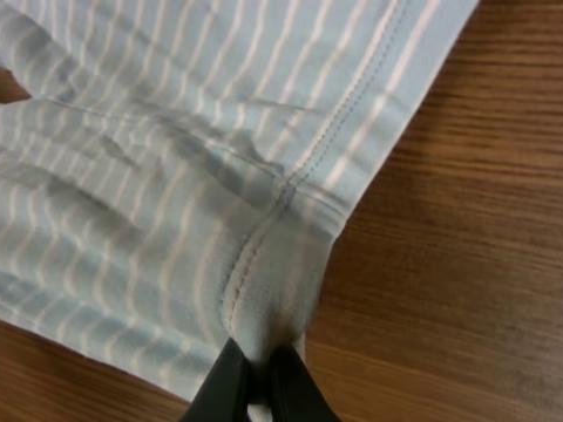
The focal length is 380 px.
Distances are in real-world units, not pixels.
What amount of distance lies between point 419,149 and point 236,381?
9.8cm

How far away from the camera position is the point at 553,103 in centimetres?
11.5

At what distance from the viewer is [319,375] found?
17.5cm

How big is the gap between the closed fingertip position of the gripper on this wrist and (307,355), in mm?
86

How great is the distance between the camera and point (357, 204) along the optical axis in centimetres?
14.3

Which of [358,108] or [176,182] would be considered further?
[176,182]

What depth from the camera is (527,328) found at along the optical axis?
0.139 meters

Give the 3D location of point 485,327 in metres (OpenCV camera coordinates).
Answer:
(0.075, 0.043, 0.143)

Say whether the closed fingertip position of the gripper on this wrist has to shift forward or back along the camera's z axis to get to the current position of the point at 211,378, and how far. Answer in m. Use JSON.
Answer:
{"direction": "back", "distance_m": 0.027}

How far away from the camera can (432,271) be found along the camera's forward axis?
143 mm

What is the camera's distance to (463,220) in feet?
0.438

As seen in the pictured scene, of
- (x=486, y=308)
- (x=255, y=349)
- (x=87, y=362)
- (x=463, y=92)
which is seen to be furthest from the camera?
(x=87, y=362)

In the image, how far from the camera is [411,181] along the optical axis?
135mm

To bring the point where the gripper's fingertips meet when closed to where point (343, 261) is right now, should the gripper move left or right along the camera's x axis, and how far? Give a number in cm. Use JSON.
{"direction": "right", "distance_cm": 2.8}

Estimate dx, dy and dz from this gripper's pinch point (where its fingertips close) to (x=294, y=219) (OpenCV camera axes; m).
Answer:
(0.009, -0.031, 0.055)

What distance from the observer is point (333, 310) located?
0.161 m

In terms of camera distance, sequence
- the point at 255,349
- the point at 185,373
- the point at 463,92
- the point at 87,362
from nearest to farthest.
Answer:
the point at 255,349, the point at 463,92, the point at 185,373, the point at 87,362

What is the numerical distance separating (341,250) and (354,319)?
0.104 ft

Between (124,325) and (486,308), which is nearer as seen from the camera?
(486,308)

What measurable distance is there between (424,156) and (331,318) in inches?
3.02

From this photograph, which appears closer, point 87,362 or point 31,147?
point 31,147

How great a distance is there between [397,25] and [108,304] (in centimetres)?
16.7

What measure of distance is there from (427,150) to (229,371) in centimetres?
9.7

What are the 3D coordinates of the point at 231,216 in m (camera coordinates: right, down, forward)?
(-0.020, 0.002, 0.152)

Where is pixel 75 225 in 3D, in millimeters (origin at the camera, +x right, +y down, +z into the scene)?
(-97, 7, 174)

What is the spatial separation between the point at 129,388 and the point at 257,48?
205mm

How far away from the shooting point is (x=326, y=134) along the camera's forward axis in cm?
13.5
